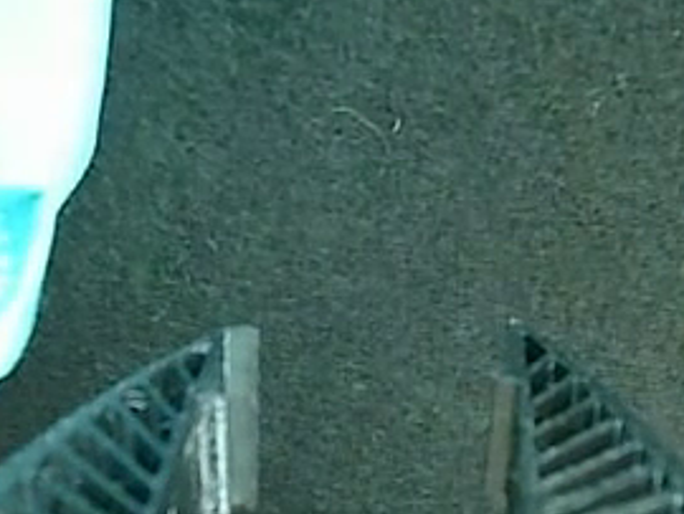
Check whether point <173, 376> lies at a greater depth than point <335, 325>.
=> no
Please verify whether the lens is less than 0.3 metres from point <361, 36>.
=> yes
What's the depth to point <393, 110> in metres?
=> 0.199 metres
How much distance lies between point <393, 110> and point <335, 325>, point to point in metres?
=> 0.041 metres
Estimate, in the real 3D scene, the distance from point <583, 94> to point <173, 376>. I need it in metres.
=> 0.103 metres
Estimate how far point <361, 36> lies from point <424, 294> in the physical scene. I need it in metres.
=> 0.048 metres
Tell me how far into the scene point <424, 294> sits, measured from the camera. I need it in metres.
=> 0.208 metres
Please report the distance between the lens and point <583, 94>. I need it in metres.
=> 0.197 metres
